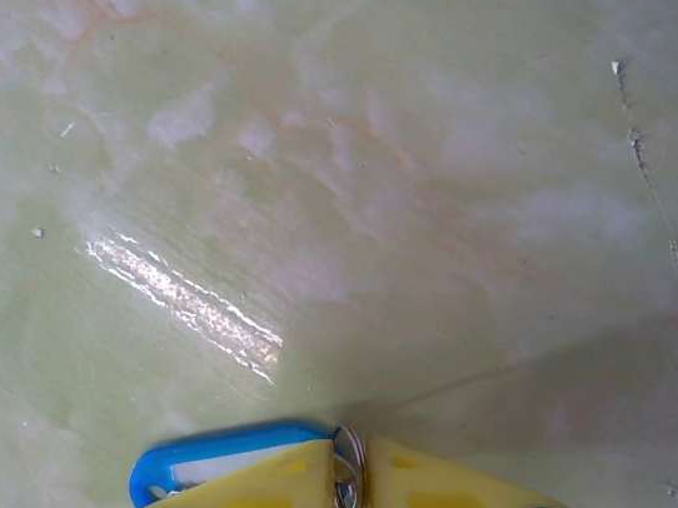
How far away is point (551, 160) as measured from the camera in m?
0.083

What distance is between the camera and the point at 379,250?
0.090 metres

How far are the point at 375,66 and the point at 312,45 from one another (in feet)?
0.039

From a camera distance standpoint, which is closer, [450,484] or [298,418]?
[450,484]

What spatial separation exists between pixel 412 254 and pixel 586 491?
0.058 metres

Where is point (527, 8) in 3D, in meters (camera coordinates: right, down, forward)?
(0.031, -0.040, 0.080)

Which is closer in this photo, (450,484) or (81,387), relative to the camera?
(450,484)

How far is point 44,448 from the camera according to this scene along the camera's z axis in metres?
0.109

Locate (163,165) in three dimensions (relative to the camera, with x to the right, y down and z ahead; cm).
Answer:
(-3.4, -1.7, 9.4)

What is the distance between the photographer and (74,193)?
0.097 meters

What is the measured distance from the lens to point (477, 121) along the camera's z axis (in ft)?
0.276

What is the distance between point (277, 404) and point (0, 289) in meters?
0.064

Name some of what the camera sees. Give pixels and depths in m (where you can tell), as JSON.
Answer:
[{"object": "table", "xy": [437, 157], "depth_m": 0.086}, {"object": "blue key tag", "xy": [204, 456], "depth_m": 0.101}, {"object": "small split ring", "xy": [350, 461]}]

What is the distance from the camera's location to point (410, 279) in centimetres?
9.0

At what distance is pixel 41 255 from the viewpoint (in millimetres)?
101

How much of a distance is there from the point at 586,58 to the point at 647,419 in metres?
0.066

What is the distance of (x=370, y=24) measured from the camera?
8.4 cm
